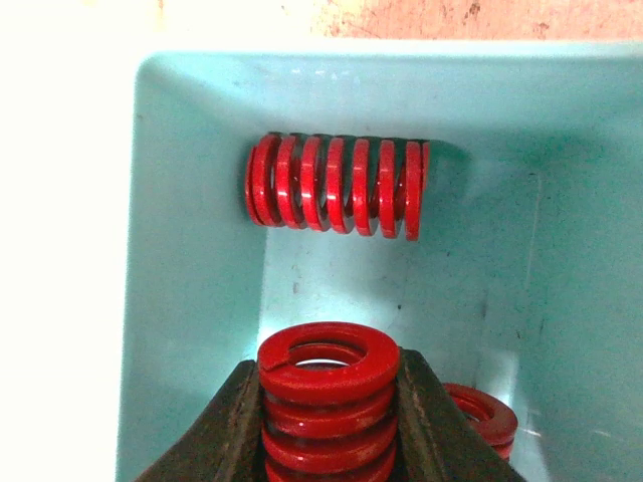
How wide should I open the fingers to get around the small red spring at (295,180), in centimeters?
2.7 cm
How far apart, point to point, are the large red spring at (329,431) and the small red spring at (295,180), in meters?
0.072 m
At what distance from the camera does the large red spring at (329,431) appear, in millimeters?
72 mm
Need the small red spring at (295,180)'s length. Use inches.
2.1 in
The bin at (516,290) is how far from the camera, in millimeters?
127 mm
